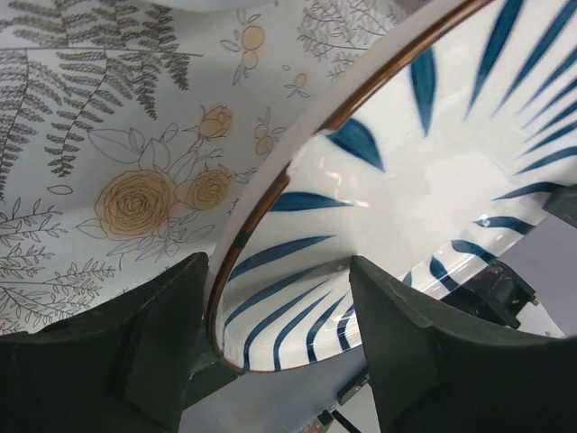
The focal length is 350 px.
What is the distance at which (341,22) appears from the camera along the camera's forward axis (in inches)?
7.80

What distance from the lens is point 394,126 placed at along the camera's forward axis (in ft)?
0.332

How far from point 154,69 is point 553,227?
0.725 metres

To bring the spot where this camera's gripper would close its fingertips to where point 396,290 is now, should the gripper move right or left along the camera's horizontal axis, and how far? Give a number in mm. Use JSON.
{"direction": "right", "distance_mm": 35}

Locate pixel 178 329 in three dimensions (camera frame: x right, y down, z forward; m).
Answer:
(-0.032, 0.035, 0.112)

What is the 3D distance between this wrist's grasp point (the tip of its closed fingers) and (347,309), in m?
0.057

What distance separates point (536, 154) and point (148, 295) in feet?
0.545

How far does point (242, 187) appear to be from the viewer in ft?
0.719

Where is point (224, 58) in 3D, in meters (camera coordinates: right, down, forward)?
(-0.027, -0.075, 0.164)

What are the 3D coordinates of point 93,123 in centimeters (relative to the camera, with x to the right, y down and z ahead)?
(-7.6, -3.9, 14.2)

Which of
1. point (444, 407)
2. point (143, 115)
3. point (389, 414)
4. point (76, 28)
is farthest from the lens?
point (143, 115)

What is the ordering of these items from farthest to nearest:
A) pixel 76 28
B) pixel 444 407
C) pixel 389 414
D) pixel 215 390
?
pixel 215 390
pixel 76 28
pixel 389 414
pixel 444 407

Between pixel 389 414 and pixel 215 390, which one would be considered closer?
pixel 389 414

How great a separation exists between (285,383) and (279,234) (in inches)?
17.25

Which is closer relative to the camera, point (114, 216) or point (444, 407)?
point (444, 407)

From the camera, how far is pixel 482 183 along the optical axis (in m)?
0.156

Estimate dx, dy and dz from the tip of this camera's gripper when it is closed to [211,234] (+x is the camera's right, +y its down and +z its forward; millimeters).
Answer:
(-43, -8, 75)

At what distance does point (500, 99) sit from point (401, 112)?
41 millimetres

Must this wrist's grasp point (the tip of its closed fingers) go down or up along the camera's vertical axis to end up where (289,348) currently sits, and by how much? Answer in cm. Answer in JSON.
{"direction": "down", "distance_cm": 4.8}

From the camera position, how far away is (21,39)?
0.373ft

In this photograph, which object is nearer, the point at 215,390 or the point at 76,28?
the point at 76,28

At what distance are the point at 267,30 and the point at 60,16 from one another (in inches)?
3.51

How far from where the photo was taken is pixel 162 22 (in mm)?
138

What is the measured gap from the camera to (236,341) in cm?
14.7

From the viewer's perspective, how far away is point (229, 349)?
0.144 m

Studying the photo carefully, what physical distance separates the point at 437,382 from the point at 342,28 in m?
0.194

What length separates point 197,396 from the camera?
1.098 ft
